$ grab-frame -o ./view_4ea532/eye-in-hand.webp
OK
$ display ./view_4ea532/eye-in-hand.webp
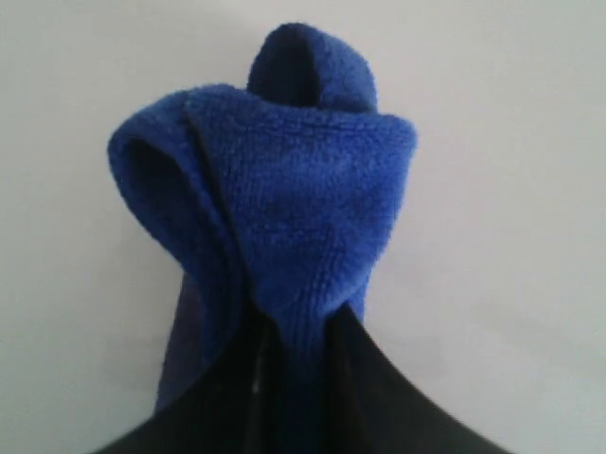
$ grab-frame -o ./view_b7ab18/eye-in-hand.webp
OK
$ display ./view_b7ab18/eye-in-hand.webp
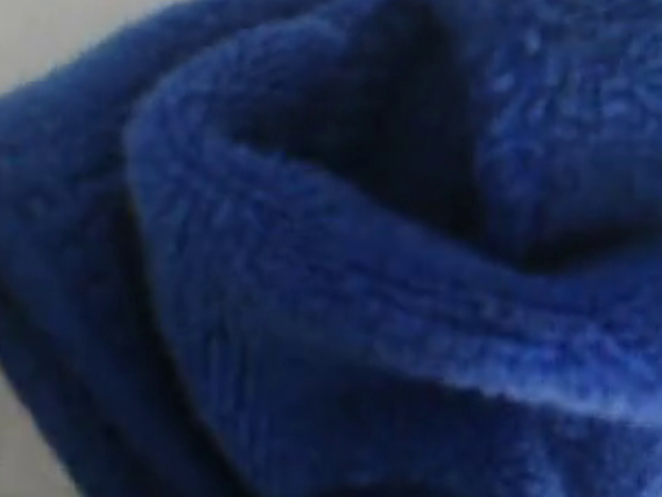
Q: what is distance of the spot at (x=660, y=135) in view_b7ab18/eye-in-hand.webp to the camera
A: The depth is 9.1 cm.
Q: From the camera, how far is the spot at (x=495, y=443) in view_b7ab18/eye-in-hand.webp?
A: Approximately 9.1 cm.
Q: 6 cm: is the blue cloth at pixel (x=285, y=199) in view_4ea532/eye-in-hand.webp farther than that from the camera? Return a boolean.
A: true
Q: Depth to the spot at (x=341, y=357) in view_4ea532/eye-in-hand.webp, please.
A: I'd estimate 8.8 cm.
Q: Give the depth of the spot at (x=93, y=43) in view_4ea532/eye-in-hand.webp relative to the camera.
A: Around 16.9 cm.
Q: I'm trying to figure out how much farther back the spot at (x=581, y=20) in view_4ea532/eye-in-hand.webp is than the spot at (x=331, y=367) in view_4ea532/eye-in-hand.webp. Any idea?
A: Just about 8.0 cm.
